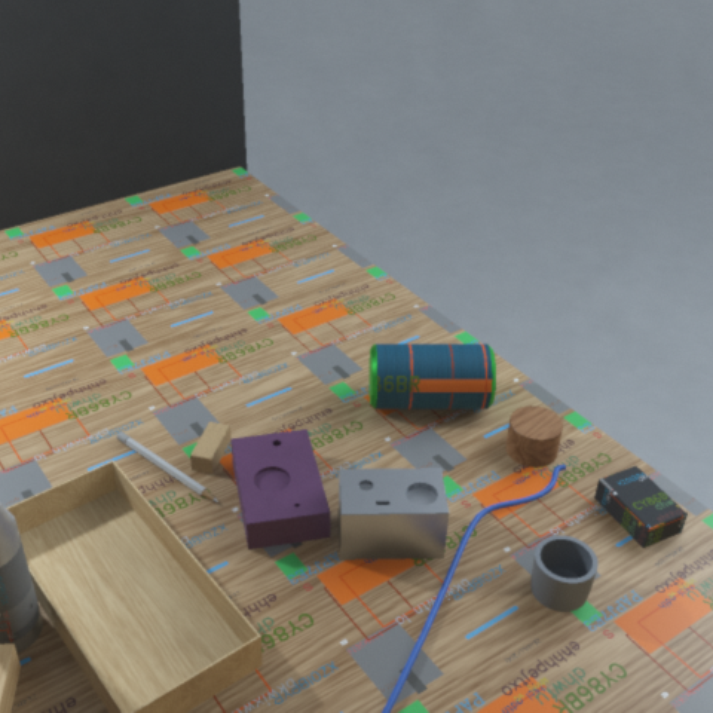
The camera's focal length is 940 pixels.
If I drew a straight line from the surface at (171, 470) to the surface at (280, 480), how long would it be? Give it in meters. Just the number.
0.11
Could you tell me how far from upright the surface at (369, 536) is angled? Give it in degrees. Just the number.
0
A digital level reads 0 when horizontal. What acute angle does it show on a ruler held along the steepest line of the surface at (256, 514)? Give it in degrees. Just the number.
2
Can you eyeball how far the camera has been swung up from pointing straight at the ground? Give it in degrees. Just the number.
54
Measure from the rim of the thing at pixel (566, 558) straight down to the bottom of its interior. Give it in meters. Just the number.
0.03
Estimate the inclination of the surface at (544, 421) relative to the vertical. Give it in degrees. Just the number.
90
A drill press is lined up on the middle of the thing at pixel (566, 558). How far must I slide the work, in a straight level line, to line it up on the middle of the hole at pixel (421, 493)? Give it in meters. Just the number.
0.13
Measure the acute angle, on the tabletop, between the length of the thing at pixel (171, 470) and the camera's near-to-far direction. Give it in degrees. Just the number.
52
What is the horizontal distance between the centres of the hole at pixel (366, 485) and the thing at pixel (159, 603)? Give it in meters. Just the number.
0.21
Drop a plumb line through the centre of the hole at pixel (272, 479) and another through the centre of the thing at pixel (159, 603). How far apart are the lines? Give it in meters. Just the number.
0.16
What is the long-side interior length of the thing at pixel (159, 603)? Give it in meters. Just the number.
0.23
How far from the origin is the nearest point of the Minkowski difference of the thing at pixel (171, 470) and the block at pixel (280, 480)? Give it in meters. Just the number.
0.02
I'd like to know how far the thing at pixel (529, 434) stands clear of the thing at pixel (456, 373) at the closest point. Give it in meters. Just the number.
0.03
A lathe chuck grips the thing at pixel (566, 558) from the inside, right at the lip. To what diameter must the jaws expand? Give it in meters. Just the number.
0.04
